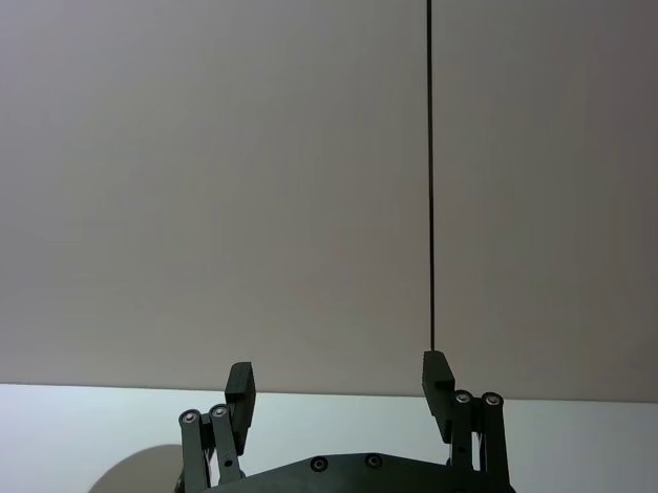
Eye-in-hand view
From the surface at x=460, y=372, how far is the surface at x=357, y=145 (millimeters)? The direct distance between the surface at x=460, y=372 and the surface at x=357, y=145 works out to 293mm.
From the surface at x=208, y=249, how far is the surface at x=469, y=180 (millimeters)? The direct distance between the surface at x=208, y=249 and the surface at x=469, y=180 works out to 295mm.
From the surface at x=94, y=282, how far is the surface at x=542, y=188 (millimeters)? The direct distance between the surface at x=94, y=282 and the surface at x=542, y=188 works out to 529mm.
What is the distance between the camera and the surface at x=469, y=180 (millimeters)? The camera sees the surface at x=469, y=180 at a depth of 404mm.
